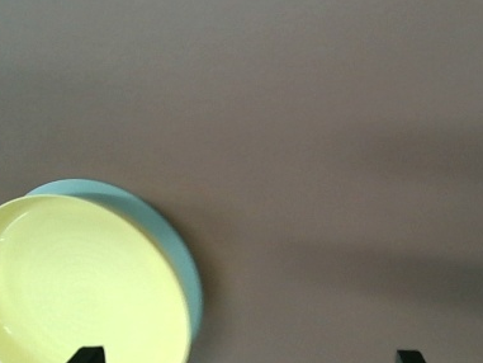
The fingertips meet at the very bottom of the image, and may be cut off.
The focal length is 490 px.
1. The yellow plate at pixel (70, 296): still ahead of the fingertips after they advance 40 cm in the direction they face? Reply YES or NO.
NO
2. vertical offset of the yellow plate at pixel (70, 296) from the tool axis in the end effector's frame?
down by 4.9 cm
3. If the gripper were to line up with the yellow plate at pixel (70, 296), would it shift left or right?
left
